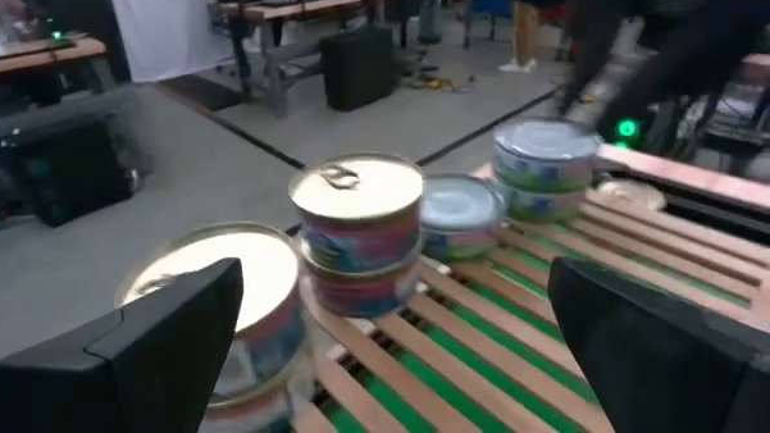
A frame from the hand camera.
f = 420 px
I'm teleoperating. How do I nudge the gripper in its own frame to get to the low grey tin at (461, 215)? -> 6.6 centimeters right, 6.2 centimeters down and 20.4 centimeters forward.
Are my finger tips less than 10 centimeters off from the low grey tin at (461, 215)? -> No.
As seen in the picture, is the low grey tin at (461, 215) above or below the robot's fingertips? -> Above.
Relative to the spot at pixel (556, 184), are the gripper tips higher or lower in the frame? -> Lower.
